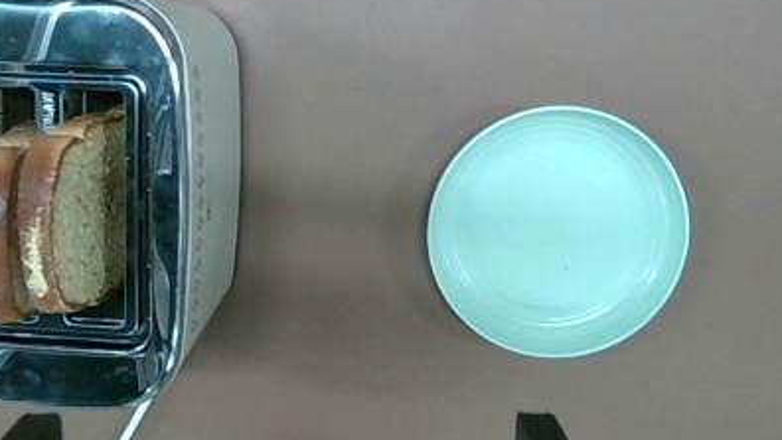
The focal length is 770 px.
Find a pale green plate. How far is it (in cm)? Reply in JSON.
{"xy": [559, 233], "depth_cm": 60.0}
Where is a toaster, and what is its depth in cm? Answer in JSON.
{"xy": [206, 186], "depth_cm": 48.2}
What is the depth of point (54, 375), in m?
0.454
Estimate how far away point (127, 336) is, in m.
0.451
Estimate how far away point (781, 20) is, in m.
0.573
